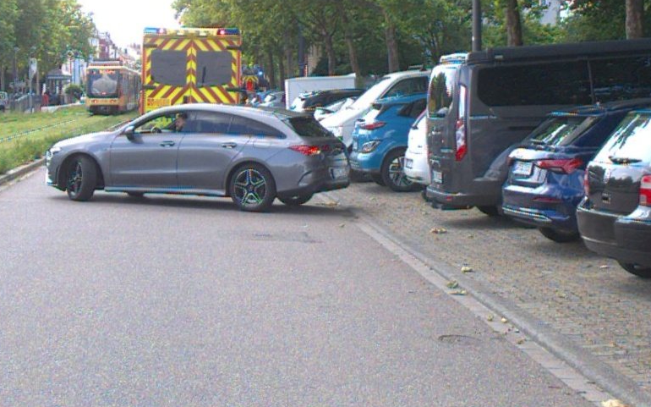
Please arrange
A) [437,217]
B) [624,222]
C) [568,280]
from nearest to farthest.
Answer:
[624,222], [568,280], [437,217]

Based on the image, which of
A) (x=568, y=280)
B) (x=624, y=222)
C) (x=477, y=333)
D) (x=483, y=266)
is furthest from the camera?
(x=483, y=266)

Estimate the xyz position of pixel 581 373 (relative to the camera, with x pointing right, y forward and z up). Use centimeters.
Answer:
(149, 814, -94)

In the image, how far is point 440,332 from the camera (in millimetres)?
9424

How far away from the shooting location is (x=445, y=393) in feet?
24.5

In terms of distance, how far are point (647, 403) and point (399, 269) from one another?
224 inches

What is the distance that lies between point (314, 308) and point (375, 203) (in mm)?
10049

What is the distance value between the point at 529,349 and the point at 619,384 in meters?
1.27

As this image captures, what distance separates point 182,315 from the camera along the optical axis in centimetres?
979

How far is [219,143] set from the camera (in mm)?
19233

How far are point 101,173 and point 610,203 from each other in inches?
435

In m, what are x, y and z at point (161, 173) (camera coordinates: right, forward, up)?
(-2.34, 19.52, 0.42)

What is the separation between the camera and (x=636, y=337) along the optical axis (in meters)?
9.00

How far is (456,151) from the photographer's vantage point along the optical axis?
644 inches

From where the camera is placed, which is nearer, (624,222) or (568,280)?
(624,222)

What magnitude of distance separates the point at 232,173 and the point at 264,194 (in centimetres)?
55

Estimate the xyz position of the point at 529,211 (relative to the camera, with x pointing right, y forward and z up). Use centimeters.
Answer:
(202, 1370, -6)

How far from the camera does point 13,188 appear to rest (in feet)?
73.3

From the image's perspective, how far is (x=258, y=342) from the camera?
885 cm

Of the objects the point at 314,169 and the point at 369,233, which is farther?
the point at 314,169

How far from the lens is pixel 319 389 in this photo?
750 cm

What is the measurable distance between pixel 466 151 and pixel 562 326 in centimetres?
701

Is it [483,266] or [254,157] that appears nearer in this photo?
[483,266]
